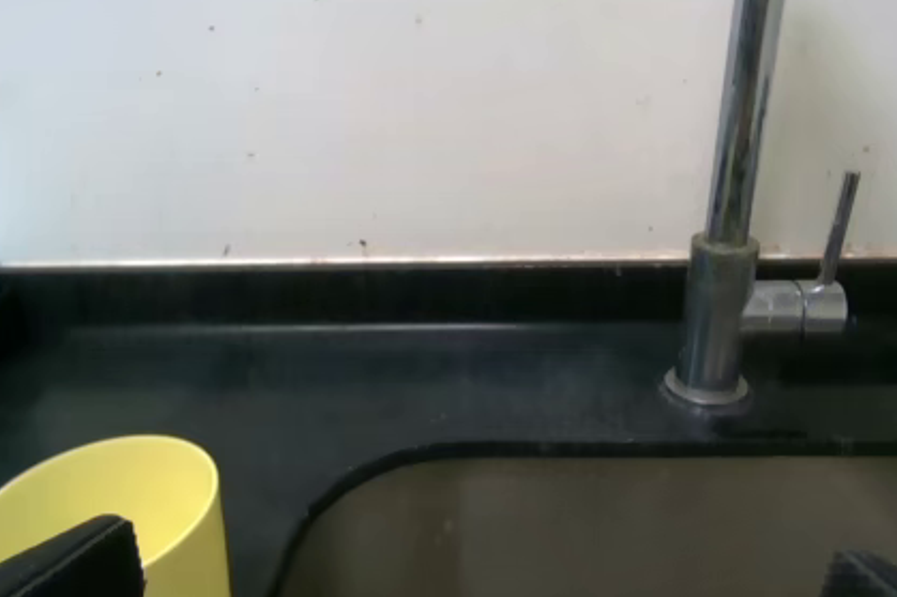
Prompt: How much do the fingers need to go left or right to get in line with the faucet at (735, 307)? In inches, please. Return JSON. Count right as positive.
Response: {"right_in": 5.8}

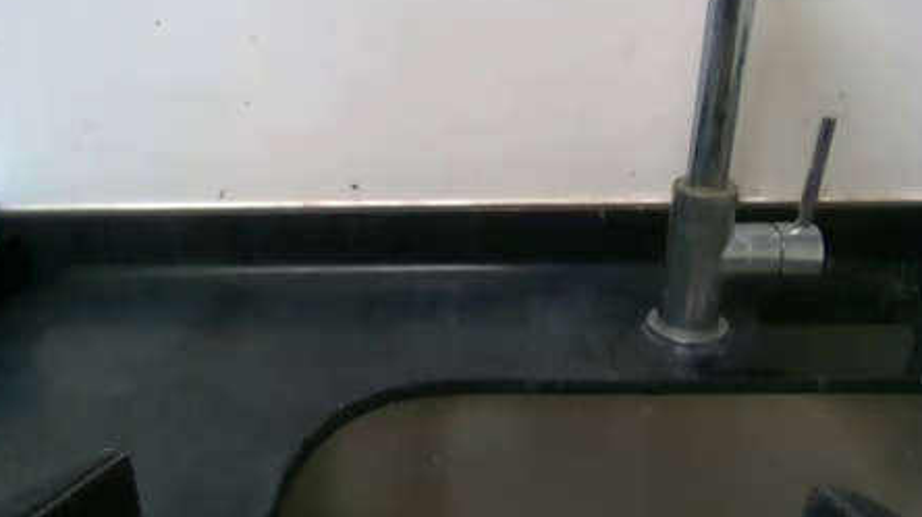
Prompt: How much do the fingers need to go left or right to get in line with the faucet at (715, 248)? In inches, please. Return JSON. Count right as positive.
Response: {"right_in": 5.8}

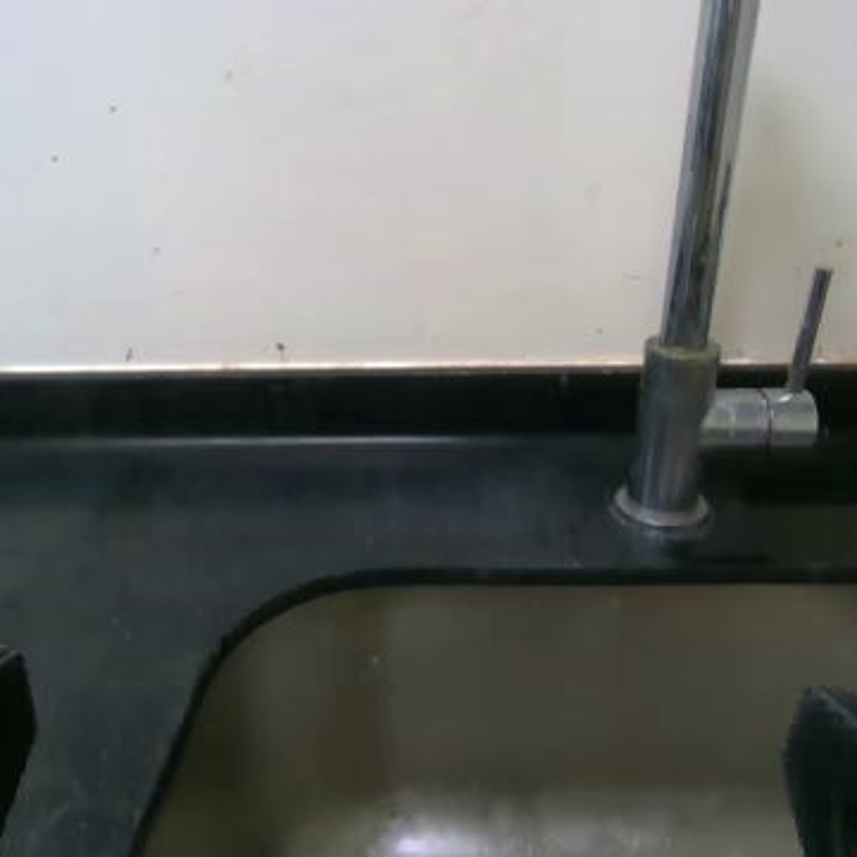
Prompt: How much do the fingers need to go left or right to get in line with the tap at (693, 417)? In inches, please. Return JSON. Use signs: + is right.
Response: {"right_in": 5.8}

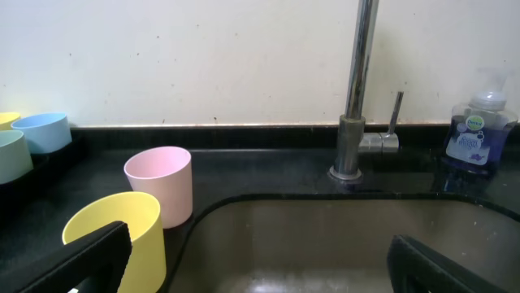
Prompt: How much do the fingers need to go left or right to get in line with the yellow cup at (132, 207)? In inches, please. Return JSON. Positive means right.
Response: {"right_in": -5.1}

